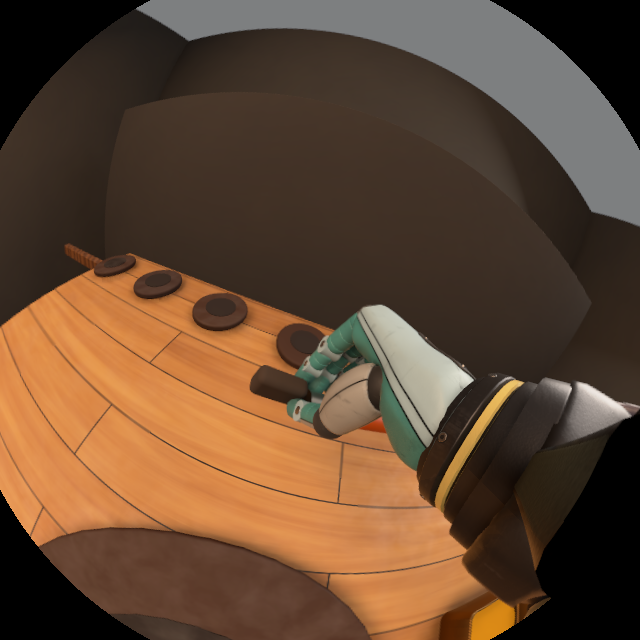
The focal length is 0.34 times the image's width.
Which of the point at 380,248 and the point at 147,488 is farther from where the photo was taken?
the point at 380,248

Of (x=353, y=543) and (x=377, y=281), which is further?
(x=377, y=281)

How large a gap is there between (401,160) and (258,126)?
0.502 meters

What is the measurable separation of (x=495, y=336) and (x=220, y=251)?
1.262 m

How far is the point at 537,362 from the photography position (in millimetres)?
819

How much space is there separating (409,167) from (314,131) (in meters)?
0.333

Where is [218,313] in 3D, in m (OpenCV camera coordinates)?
(-0.234, -0.015, 0.466)

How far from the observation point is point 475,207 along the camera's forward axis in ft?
1.853

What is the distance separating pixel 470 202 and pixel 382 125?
399mm

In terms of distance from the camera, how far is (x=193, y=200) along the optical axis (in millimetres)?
673

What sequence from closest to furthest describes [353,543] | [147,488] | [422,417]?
[422,417]
[147,488]
[353,543]

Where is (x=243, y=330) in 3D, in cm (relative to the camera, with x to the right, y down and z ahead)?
(-17.6, 2.4, 48.1)

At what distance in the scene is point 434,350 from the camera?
0.288 ft

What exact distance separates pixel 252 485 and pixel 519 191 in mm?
2202

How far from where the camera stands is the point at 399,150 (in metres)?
0.525

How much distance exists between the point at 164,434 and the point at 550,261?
138.7cm

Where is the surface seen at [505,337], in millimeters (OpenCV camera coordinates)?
(894, 84, 783)

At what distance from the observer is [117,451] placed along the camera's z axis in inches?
6.43

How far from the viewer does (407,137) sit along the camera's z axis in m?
0.495

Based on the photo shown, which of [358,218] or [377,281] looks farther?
[377,281]

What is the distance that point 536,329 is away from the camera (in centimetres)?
73.1

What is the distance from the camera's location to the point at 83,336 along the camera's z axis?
0.842 feet

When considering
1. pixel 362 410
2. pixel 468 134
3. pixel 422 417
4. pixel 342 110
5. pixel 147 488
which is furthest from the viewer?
pixel 468 134
